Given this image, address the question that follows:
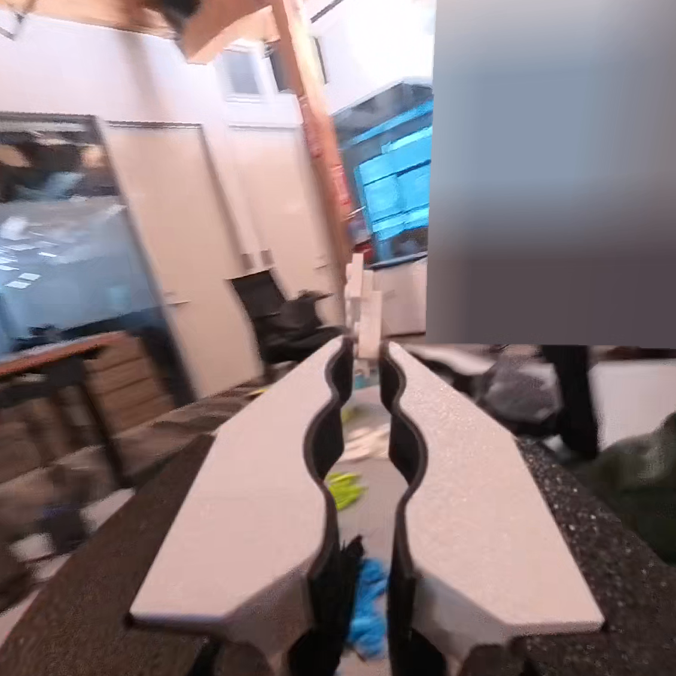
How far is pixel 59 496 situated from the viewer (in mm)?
585

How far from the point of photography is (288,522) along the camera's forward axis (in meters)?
0.075

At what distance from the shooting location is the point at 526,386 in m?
0.371

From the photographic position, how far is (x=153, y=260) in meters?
4.367

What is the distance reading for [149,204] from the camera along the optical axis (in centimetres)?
438.9

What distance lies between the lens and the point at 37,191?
3822mm

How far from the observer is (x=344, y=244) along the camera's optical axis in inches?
160.43

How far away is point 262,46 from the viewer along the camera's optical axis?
535.8cm

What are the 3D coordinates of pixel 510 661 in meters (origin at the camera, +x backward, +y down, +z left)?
(-0.054, 0.040, -0.021)

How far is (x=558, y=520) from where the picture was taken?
7.3 centimetres
